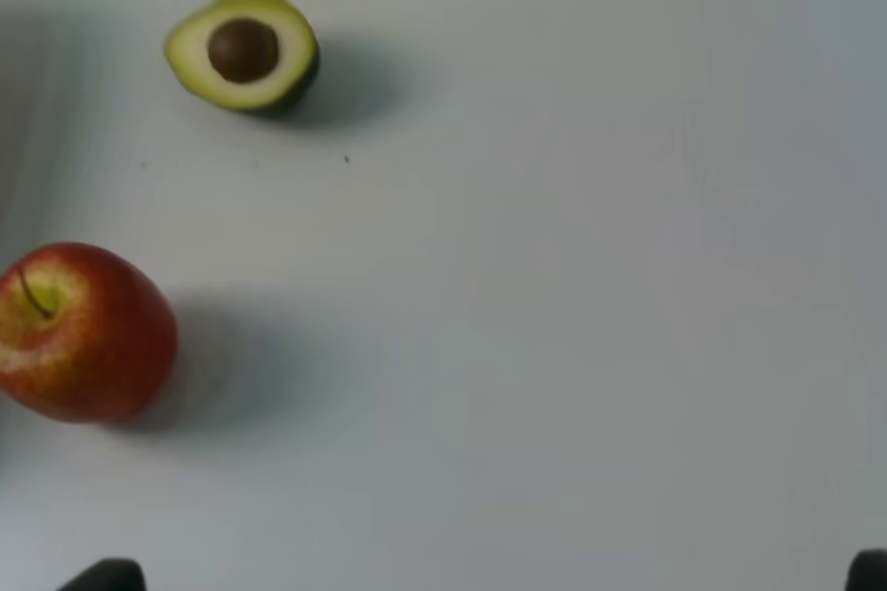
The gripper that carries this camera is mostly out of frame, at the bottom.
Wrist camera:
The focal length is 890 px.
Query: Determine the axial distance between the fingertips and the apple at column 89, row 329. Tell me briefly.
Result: Still 26.0 cm.
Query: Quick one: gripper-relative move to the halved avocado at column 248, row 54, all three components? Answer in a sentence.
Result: The fingertips need to go 10.5 cm left, 3.7 cm up and 39.1 cm forward.
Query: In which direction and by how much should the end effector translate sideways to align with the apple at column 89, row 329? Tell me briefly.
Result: Maybe 15.6 cm left.
